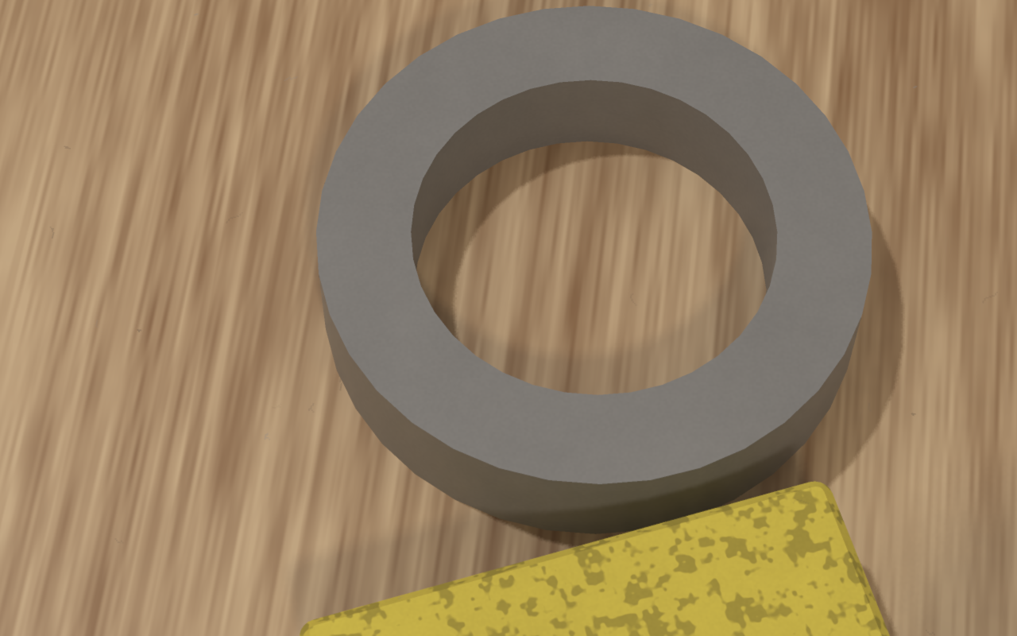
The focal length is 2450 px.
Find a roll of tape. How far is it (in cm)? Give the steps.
Location: (631, 102)
Endpoints: (321, 289), (871, 249)
Size in pixels = √((871 - 321)² + (289 - 249)²) = 551 px
True size ≈ 11.4 cm
Depth = focal length × true size / size in pixels = 2450 × 11.4 / 551 = 50.7 cm
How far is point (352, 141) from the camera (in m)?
0.518
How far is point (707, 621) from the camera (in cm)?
46.0
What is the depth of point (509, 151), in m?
0.542
